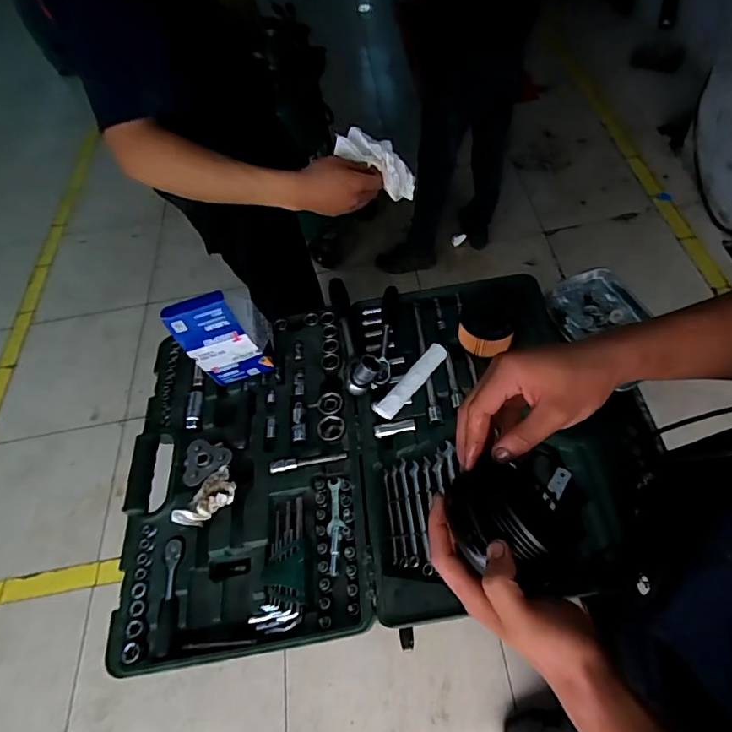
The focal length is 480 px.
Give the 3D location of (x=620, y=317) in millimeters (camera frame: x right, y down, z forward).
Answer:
(440, -83, 784)

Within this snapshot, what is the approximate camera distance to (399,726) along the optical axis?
122.1 centimetres

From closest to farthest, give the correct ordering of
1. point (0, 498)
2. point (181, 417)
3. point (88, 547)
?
point (181, 417), point (88, 547), point (0, 498)

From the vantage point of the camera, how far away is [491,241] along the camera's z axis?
2.205 meters

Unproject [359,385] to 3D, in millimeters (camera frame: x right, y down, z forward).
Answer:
(-6, 31, 744)

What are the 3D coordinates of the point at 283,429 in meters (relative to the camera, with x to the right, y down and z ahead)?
(-0.123, 0.100, 0.763)

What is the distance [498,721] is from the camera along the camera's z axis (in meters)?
1.176

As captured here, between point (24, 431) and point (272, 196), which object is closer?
point (272, 196)

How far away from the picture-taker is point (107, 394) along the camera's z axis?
6.473 ft

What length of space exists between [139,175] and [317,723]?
134.0 cm

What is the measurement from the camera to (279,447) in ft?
2.446

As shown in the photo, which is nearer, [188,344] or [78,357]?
[188,344]

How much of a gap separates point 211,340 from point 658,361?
59.8 centimetres

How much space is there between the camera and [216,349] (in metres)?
0.759

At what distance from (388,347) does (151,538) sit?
1.478 ft

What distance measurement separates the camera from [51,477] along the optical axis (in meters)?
1.886

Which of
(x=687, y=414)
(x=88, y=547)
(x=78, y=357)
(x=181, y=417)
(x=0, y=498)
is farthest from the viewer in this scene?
(x=78, y=357)

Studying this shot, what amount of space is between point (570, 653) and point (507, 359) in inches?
8.25

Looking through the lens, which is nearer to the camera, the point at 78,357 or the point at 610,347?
the point at 610,347

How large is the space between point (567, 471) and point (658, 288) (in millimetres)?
1636

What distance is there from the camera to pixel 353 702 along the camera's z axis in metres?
1.272

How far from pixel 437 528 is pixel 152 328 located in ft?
6.576

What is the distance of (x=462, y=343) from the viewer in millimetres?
774
